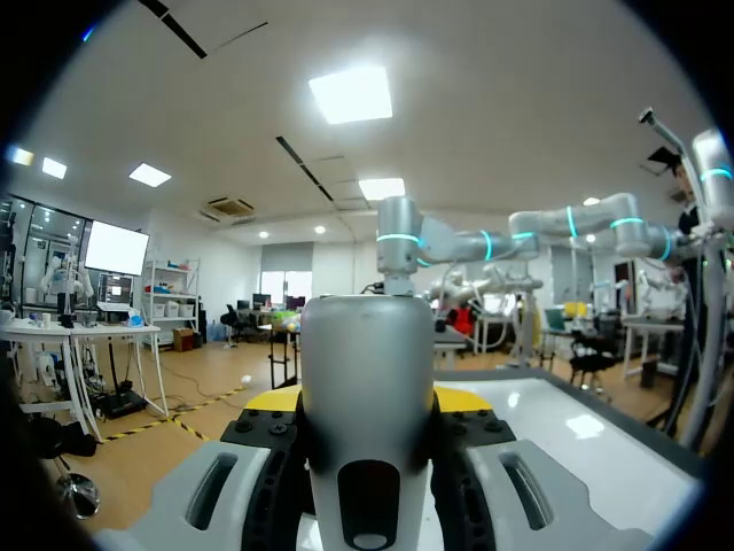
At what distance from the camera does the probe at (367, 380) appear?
0.07 metres from the camera.
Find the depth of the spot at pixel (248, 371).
About 2.85 metres.
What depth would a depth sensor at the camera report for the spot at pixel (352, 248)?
The camera is 5.25 metres from the spot at pixel (352, 248).
